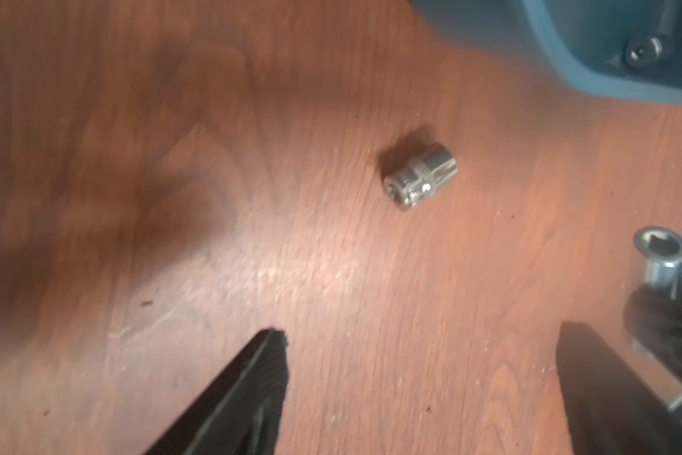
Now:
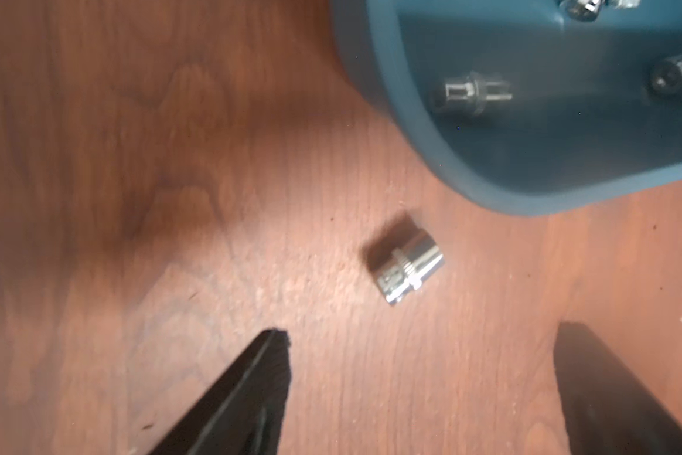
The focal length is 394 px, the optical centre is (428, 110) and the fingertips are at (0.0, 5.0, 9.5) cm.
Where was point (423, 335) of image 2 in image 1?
[420, 255]
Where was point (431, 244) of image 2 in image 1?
[447, 156]
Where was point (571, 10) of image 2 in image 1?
out of view
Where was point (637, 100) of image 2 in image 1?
[615, 66]
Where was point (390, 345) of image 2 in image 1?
[390, 259]
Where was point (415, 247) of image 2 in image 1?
[430, 157]
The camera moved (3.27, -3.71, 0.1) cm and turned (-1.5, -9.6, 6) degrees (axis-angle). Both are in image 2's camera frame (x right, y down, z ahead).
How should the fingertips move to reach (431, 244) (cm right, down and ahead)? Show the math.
Match in image 1: (447, 156)
Lens distortion: small
With the camera's turn undone = (447, 156) rotated by (1.5, 9.6, -6) degrees = (518, 141)
Disparity in y = 141 - 244 = -103 px
Pixels from centre = 141 - 110 = 31 px
Depth = (focal length * move down - pixels from centre * move ahead) / disparity = (394 * (-3.71) - 31 * 0.1) / (-103) = (-1461.74 - 3.1) / (-103) = -1464.84 / (-103) = 14.2 cm
Right of the camera ≈ 0.1 cm
Down from the camera ≈ 4.5 cm
Offset = (right, down, depth) - fingertips = (0.1, 4.5, 14.2) - (0.0, 5.0, 9.5) = (0.1, -0.5, 4.7) cm
Is that point where the fingertips would close? no
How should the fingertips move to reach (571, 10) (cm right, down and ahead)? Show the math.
Match in image 1: out of view, so can't triangulate
Estimated depth ≈ 17.3 cm
Right of the camera ≈ 6.3 cm
Down from the camera ≈ -4.1 cm
Offset = (right, down, depth) - fingertips = (6.3, -4.1, 17.3) - (0.0, 5.0, 9.5) = (6.3, -9.1, 7.8) cm
Is that point where the fingertips would close? no
